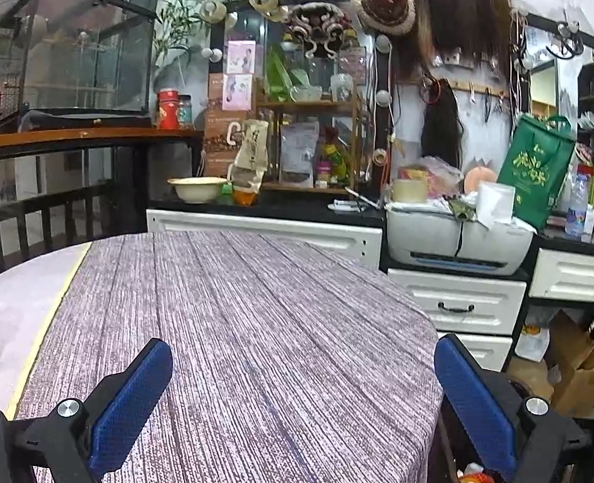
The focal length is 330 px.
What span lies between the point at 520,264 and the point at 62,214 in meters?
1.829

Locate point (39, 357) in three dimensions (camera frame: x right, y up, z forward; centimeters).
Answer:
(-29.3, -12.9, 26.8)

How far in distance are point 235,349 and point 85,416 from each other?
284 mm

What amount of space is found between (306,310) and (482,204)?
23.11 inches

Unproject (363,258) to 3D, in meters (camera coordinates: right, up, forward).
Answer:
(0.183, -0.045, 0.884)

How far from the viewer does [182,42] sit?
1283mm

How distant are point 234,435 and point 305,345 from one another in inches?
5.80

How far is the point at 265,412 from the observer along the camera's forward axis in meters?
0.247

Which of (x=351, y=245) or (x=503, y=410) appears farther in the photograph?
(x=351, y=245)

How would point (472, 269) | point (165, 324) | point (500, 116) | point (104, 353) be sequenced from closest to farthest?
point (104, 353) → point (165, 324) → point (472, 269) → point (500, 116)

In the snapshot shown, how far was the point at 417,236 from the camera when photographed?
0.807 meters

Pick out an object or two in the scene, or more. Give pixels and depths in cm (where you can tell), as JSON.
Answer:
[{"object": "dark railing", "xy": [10, 214]}, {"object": "purple cloth", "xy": [239, 342], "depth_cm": 35.3}]

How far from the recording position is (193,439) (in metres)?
0.210

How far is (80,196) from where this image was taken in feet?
4.438

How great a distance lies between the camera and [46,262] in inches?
21.21

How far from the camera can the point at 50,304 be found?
15.11 inches

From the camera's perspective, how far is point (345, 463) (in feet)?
0.645

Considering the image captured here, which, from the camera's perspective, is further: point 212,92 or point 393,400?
point 212,92
